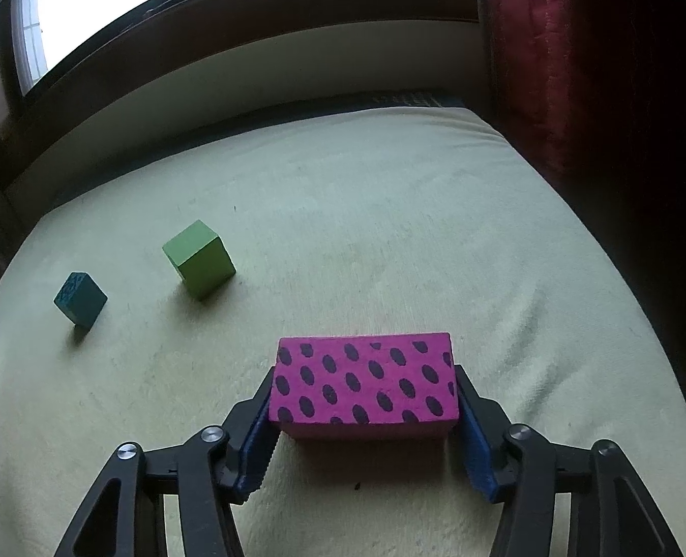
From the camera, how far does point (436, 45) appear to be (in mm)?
376

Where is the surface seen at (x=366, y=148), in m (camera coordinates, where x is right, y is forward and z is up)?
(0.021, 0.295, 0.129)

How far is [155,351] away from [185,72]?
0.459m

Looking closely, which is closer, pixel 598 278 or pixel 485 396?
pixel 485 396

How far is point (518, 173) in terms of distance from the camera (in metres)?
0.242

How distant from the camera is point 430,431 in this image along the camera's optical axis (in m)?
0.097

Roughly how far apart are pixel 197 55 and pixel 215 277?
42.0cm

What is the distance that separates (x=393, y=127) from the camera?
0.327m

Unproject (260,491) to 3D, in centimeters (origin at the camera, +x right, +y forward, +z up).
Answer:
(-3.7, 10.9, -8.9)

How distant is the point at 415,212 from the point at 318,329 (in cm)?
11.2

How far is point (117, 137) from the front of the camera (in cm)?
44.0

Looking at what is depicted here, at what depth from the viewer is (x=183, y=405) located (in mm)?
140

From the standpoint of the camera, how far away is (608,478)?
0.149ft

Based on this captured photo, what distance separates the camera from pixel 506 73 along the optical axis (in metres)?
0.322

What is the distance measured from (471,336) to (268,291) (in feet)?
0.382

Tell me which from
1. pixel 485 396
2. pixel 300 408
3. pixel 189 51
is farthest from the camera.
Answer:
pixel 189 51

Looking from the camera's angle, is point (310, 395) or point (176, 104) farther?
point (176, 104)
